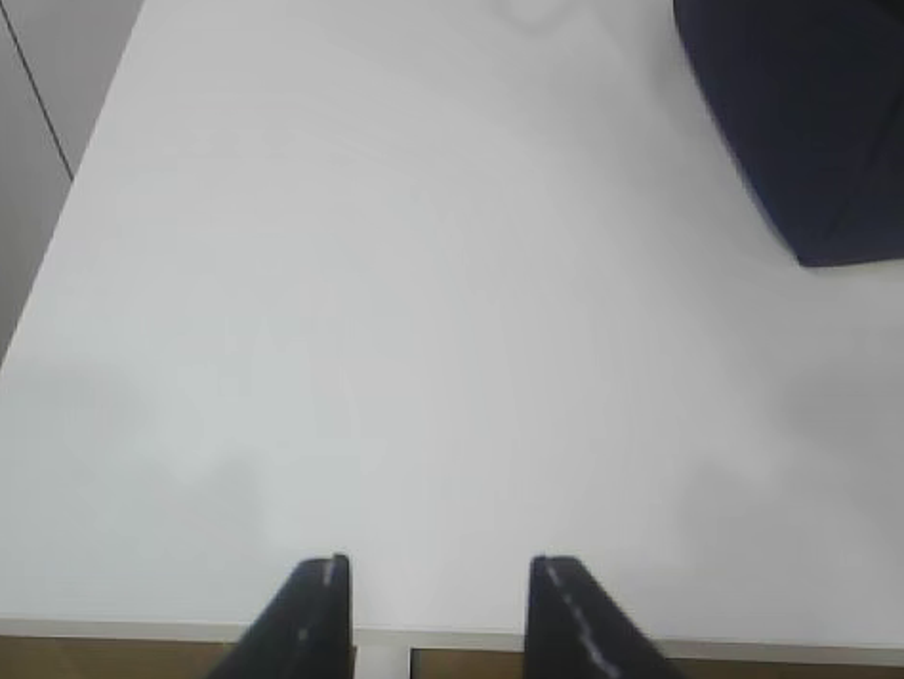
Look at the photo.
how far in front of the tool tip is the bag at (864,75), along the approach
=> Looks like 28.8 centimetres.
left or right to line up w/ the bag at (864,75)?
=> Should be right.
What is the up/down distance the TCP must travel in the tool frame to align with the bag at (864,75)?
=> Move 5.0 centimetres up.
